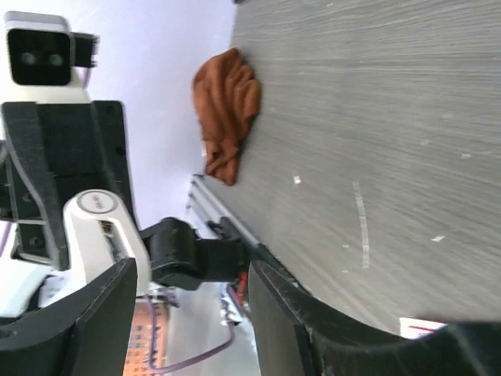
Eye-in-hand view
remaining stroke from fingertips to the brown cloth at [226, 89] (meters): 0.417
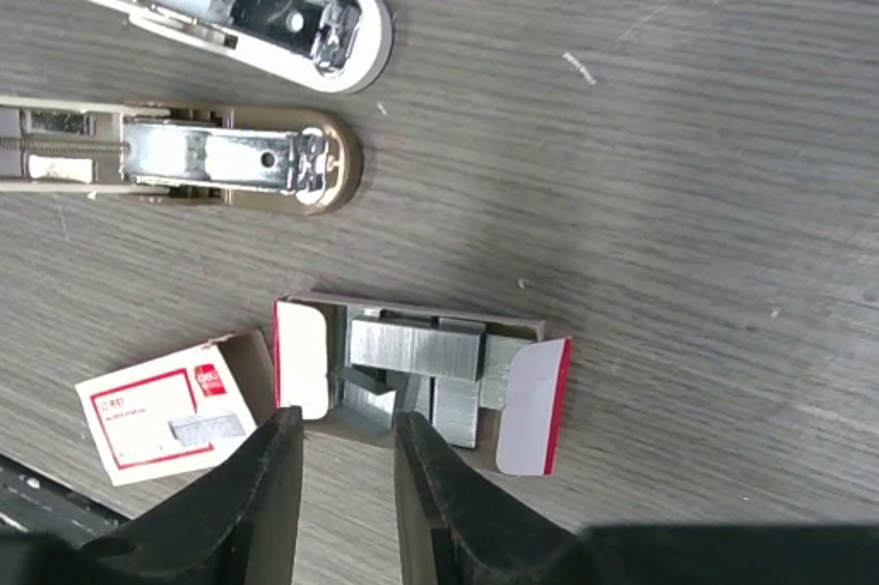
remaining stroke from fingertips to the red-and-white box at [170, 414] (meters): 0.034
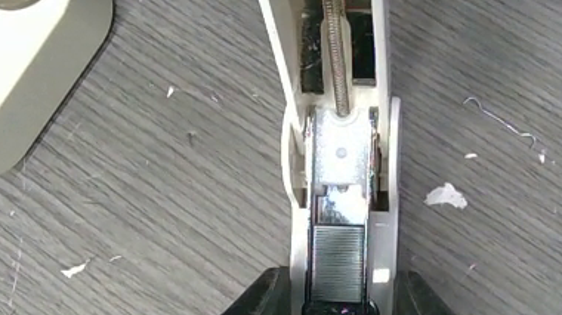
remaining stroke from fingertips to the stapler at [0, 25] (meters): 0.047
